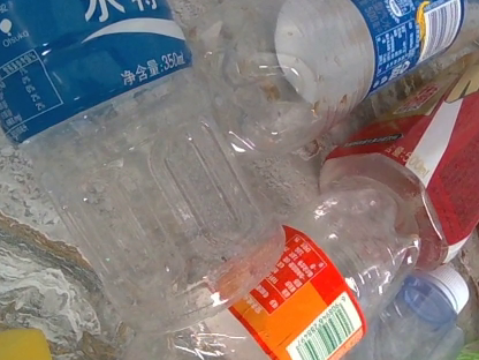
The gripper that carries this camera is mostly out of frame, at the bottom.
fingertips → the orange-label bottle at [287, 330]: 0.07 metres
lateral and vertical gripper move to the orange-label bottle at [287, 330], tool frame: right 0.01 metres and down 0.04 metres
